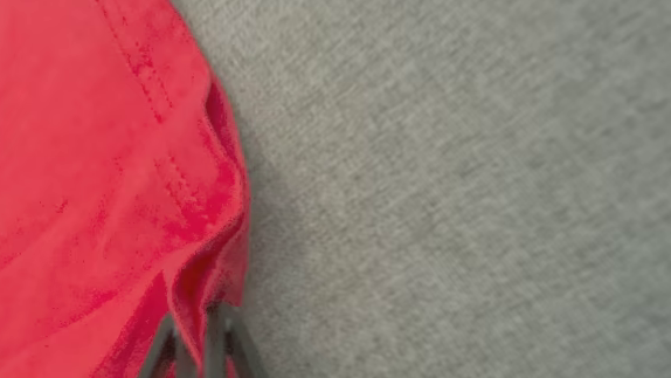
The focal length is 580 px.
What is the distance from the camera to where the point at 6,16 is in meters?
0.176

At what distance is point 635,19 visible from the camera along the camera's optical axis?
0.100 m

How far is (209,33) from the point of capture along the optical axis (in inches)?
5.29

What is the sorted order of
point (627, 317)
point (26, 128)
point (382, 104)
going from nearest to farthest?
point (627, 317)
point (382, 104)
point (26, 128)

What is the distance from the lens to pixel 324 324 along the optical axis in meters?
0.100

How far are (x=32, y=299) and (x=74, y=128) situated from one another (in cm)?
4.4

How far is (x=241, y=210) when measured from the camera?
0.107 metres

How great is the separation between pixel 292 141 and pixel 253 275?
0.027 meters

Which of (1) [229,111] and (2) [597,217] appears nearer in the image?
(2) [597,217]

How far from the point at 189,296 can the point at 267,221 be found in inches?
0.85

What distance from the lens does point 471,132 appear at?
0.103m

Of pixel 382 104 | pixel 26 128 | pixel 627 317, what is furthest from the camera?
pixel 26 128

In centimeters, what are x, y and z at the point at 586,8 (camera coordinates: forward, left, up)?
(10.4, -3.7, 2.7)

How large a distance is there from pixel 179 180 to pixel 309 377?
1.86 inches

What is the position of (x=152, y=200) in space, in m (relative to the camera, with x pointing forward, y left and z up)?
(0.117, 0.037, -0.002)

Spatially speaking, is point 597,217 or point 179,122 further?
point 179,122

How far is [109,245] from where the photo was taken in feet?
0.388

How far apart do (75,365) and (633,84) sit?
10.8 centimetres

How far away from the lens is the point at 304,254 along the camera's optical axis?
0.106 meters

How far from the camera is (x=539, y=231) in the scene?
9.4 cm

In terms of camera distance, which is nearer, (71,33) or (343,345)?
(343,345)

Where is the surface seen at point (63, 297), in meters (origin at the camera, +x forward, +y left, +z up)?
(0.120, 0.060, -0.024)
